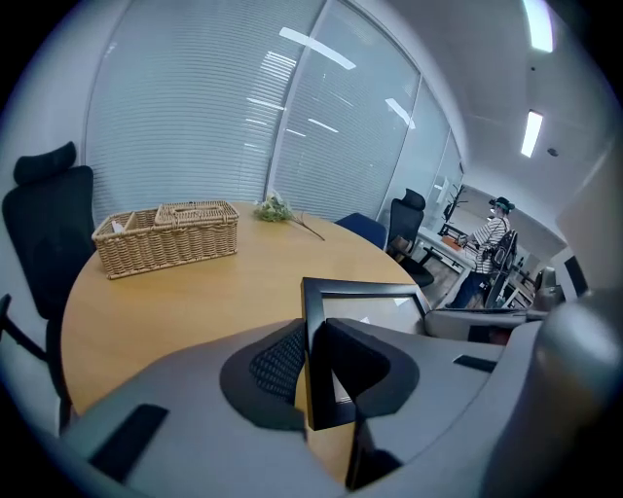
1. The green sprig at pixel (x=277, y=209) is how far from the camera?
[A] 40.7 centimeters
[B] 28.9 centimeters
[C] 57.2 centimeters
C
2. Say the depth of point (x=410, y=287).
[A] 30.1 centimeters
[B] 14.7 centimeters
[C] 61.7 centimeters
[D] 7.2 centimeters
B
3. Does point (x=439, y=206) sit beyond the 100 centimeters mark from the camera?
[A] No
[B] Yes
B
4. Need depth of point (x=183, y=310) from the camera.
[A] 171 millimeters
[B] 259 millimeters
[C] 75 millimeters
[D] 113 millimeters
A
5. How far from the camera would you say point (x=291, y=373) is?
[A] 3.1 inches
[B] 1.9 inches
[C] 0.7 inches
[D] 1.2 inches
A
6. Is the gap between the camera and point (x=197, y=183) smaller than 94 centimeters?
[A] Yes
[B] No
A
